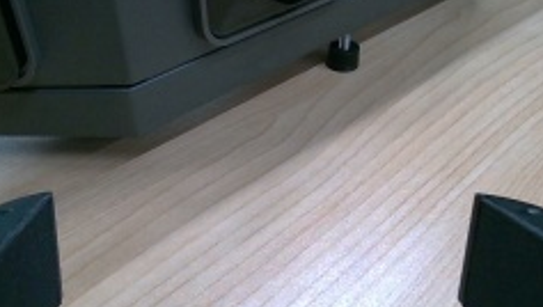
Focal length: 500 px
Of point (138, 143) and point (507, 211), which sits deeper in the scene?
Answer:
I think point (138, 143).
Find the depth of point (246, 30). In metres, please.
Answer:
Close to 0.178 m.
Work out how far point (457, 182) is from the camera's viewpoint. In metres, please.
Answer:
That's 0.182 m.
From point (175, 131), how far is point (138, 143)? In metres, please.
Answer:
~0.016 m
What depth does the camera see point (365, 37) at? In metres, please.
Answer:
About 0.268 m.
